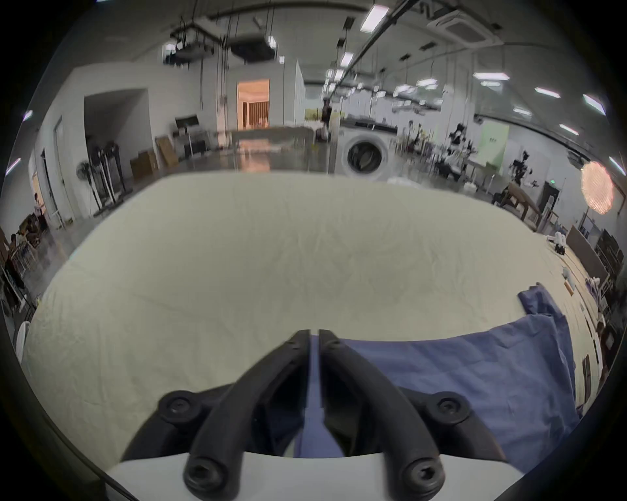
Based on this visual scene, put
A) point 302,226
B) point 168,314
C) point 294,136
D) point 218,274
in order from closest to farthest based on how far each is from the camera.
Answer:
1. point 168,314
2. point 218,274
3. point 302,226
4. point 294,136

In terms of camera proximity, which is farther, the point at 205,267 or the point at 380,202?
the point at 380,202

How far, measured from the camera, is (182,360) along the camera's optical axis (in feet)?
0.457

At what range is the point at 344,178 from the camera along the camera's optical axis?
625mm

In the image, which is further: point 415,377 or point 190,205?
point 190,205

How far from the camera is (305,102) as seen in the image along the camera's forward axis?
5525mm

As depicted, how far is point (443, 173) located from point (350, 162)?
363.4cm

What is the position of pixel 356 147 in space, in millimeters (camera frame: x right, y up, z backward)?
(417, 1009, -1592)

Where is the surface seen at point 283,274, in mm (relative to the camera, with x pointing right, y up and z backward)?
(-41, -33, -249)

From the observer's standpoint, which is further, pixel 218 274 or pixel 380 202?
pixel 380 202

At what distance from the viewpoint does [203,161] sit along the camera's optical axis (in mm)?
3608

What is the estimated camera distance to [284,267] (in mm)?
259

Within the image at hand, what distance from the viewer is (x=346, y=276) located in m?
0.254

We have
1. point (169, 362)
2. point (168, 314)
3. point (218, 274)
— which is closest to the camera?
point (169, 362)

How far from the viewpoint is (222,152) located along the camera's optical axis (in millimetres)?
4386

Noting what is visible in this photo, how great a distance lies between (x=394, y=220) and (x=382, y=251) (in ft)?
0.448

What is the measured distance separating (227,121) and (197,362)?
7.163m

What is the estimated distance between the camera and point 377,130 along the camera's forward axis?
1431mm

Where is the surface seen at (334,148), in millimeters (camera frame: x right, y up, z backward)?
(200, 1010, -1642)

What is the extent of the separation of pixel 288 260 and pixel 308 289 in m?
0.062

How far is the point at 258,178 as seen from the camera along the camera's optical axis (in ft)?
1.894

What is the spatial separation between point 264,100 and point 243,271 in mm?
6964

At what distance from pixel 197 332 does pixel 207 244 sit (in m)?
0.168
